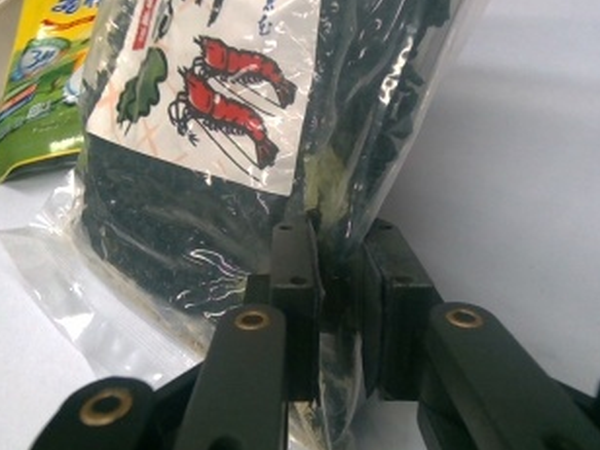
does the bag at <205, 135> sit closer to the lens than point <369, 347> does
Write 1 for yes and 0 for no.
0
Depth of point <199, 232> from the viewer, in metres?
0.130 m.
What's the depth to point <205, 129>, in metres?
0.127 m.
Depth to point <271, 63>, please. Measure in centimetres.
10.9 cm.
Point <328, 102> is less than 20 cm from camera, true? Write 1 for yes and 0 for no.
1
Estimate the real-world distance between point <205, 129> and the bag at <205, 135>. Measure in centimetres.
0.2 cm.
